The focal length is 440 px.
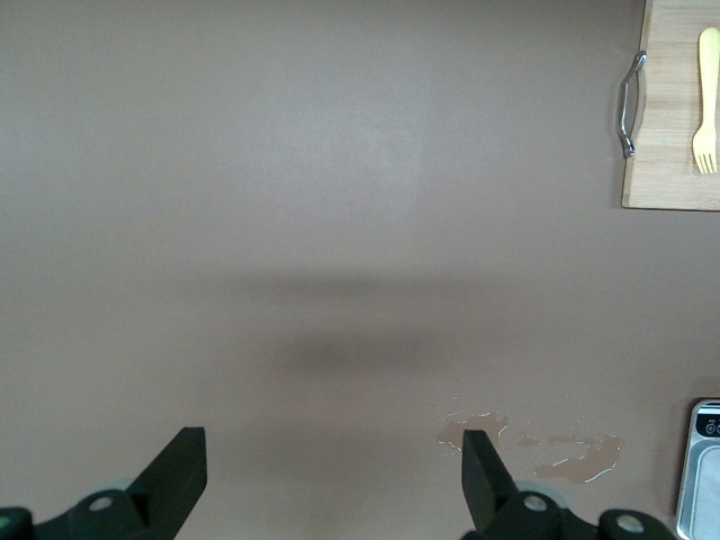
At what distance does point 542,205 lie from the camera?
0.531 m

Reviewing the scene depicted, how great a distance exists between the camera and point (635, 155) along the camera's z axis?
515mm

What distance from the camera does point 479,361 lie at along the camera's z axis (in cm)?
56.6

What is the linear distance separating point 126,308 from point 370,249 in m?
0.318

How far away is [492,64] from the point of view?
1.646ft

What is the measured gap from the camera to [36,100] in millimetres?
503

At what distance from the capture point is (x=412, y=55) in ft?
1.637

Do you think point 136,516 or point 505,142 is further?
point 505,142

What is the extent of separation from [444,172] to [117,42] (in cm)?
40.6

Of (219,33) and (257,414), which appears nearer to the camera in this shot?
(219,33)

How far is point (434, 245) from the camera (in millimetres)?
538

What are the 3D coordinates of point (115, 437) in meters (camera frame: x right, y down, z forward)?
(-0.333, 0.218, 0.580)

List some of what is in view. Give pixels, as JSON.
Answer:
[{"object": "scale", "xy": [702, 467]}]

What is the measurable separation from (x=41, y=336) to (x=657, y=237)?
2.595 feet

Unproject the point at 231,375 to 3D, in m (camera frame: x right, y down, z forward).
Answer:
(-0.172, 0.130, 0.566)

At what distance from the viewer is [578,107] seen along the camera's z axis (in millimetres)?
511

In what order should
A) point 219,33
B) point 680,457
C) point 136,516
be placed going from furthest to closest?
point 680,457 > point 219,33 > point 136,516

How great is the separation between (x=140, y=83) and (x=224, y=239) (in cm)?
20.1
